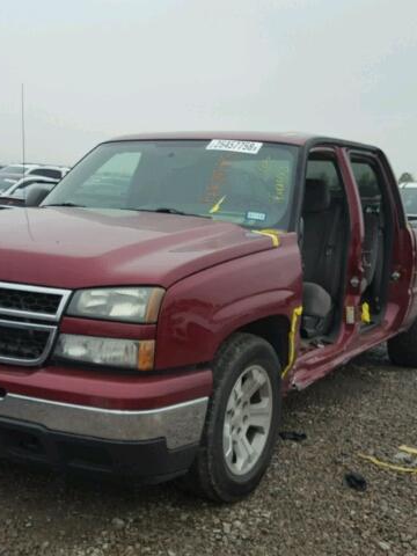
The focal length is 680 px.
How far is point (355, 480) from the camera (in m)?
3.441
